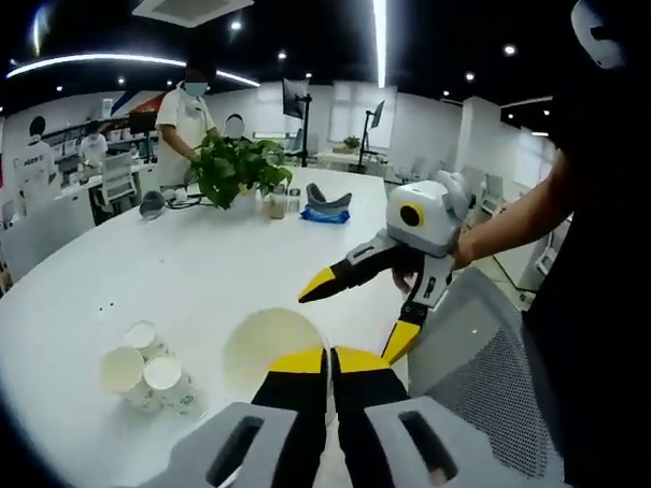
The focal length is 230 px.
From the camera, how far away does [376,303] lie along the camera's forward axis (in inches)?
18.00

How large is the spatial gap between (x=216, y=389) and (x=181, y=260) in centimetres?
39.1

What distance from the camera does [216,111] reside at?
17.284ft

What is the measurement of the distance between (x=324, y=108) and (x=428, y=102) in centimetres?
271.9

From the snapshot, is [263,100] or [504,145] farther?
[263,100]

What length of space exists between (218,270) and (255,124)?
599.8cm

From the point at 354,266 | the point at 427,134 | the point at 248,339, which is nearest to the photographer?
the point at 248,339

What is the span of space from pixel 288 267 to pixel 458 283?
1.257 ft

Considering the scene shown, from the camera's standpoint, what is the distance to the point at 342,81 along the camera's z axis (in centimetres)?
475.5

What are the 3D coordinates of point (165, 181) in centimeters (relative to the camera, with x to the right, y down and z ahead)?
(-107.7, -41.7, 120.9)

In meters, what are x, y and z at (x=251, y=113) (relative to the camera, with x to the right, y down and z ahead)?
(-2.011, -3.522, 5.188)

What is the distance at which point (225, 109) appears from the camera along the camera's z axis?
17.131 ft

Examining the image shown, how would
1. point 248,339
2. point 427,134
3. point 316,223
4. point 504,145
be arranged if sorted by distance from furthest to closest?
point 427,134 → point 504,145 → point 316,223 → point 248,339

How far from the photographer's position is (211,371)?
0.273 m

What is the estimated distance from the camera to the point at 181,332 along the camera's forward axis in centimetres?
32.3

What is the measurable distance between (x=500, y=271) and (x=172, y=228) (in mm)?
2966

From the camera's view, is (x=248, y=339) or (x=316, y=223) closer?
(x=248, y=339)

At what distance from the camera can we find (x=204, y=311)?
383 mm

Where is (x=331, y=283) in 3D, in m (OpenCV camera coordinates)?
(0.007, 0.043, 0.246)

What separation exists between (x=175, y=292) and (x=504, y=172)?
570.1cm

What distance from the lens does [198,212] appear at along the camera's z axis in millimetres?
829

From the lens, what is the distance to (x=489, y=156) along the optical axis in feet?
12.248

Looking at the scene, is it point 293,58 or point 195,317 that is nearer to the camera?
point 195,317
